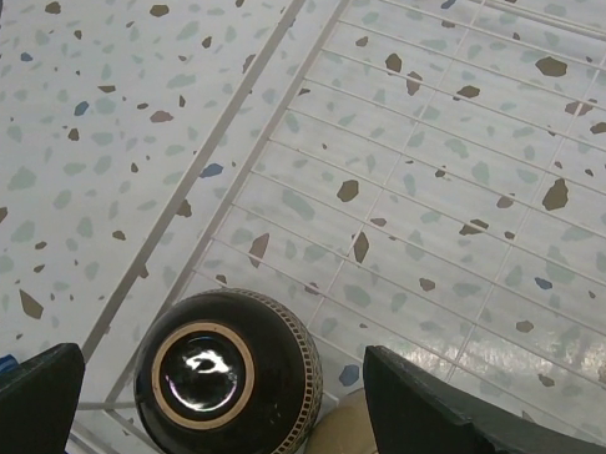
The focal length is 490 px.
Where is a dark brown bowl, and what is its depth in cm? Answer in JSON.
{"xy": [228, 378], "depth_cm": 23.6}
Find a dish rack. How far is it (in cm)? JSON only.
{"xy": [433, 198], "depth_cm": 34.7}
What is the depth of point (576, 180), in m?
0.328
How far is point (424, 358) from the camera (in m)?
0.320
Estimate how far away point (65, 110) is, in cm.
43.9
